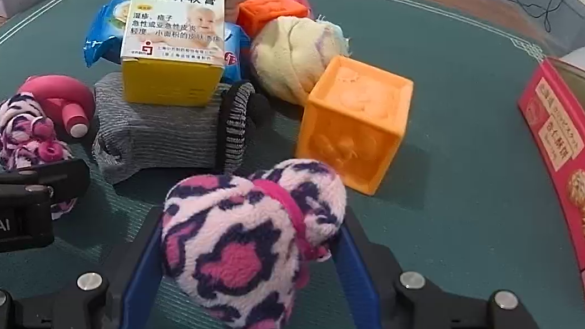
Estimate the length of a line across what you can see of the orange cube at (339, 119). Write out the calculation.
Actual span ≈ 5.3 cm
Opposite edges: (305, 107), (401, 141)
Span in the image = √((401 - 305)² + (141 - 107)²) = 102 px
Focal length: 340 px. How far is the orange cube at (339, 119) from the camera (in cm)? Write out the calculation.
Distance from the camera = focal length · actual span / span in the image = 340 · 5.3 / 102 = 17.7 cm
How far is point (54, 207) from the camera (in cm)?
14.8
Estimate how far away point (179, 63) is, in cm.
13.8
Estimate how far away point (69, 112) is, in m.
0.192
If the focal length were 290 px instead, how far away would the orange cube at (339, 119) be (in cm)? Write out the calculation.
Distance from the camera = focal length · actual span / span in the image = 290 · 5.3 / 102 = 15.1 cm
